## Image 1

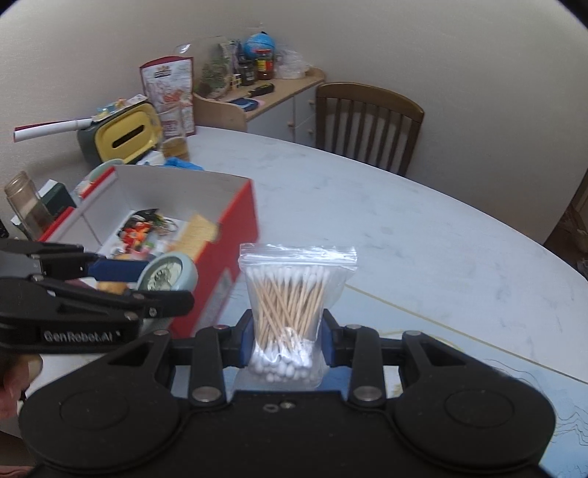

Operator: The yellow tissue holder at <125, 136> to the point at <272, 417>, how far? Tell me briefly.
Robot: Just about 0.688 metres.
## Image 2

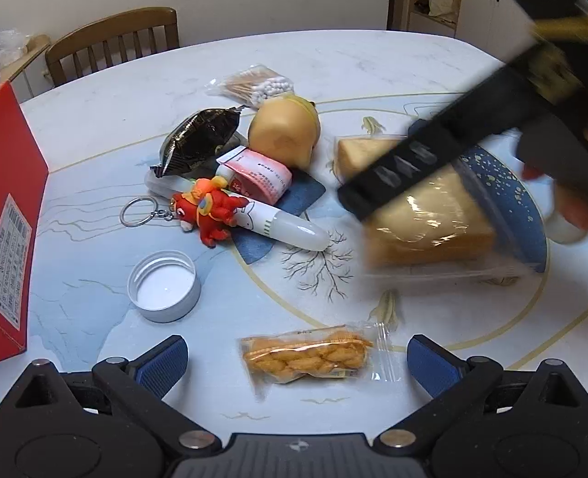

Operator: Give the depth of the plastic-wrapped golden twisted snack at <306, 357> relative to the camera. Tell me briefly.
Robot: Somewhere near 0.141 metres.
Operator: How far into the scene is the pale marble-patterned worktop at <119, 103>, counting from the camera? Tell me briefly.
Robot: That's 0.363 metres.
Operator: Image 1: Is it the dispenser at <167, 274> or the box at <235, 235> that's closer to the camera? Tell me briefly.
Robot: The nearer one is the dispenser.
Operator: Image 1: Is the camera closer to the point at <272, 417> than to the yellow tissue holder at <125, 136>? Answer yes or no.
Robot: Yes.
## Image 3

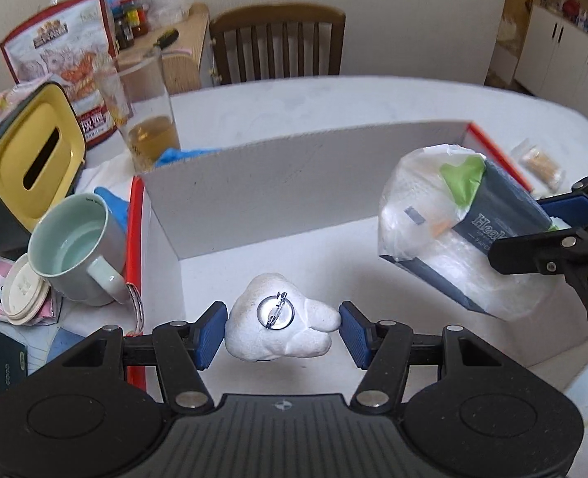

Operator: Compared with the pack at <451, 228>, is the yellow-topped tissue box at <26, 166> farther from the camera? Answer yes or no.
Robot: Yes.
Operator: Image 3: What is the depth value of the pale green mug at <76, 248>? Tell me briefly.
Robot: Its depth is about 0.244 metres.
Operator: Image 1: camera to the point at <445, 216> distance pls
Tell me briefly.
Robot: About 0.452 metres from the camera.
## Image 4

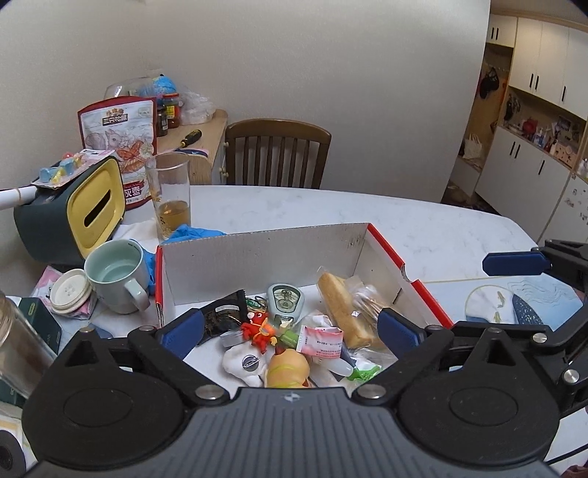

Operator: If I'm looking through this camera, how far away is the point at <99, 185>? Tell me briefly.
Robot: I'd estimate 0.372 metres.
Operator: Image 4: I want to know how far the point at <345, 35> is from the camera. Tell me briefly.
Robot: The point at <345, 35> sits about 0.916 metres away.
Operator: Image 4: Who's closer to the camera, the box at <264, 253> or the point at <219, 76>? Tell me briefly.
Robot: The box at <264, 253>, by the look of it.
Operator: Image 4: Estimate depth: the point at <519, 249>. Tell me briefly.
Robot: Somewhere near 0.591 metres.
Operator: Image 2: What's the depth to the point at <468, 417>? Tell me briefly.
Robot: The point at <468, 417> sits about 0.063 metres away.
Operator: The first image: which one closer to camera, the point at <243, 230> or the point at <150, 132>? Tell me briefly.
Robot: The point at <243, 230> sits closer.
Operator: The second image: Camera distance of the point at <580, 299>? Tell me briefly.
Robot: Roughly 0.170 metres.
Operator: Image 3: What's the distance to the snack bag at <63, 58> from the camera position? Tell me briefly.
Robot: The camera is 0.285 metres from the snack bag at <63, 58>.
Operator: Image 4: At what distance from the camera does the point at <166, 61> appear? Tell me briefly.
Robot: About 0.877 metres.
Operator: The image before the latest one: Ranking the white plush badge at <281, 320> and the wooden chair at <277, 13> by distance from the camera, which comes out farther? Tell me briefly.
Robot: It's the wooden chair.
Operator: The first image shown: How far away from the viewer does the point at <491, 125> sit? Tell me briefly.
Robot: I'd say 0.789 metres.
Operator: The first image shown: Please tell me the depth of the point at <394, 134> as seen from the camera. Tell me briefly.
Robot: The depth is 1.009 metres.
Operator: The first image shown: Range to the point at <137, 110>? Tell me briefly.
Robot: The point at <137, 110> sits about 0.527 metres away.
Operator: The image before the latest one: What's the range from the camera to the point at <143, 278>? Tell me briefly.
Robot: Around 0.155 metres.
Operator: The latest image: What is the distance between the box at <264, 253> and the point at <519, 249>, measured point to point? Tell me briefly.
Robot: That's roughly 0.731 metres.
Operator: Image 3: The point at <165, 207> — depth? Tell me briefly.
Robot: Roughly 0.217 metres.
